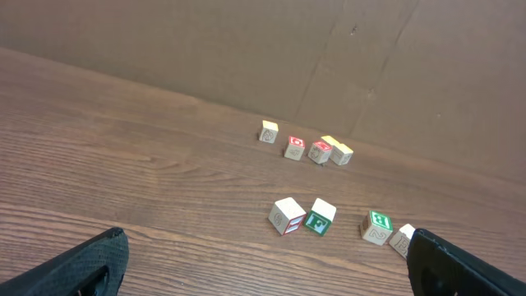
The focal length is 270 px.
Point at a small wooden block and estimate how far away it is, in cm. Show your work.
Pixel: (375, 226)
Opposite edges: (369, 240), (382, 215)
Size in the image = sqrt((382 - 369)^2 + (240 - 215)^2) = 28 px
Actual size: about 3.9 cm
Depth = focal length * actual size / size in the image = 270 * 3.9 / 28 = 37.6 cm
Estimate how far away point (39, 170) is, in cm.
29.9
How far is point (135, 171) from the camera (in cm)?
34.5
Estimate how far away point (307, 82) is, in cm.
59.8
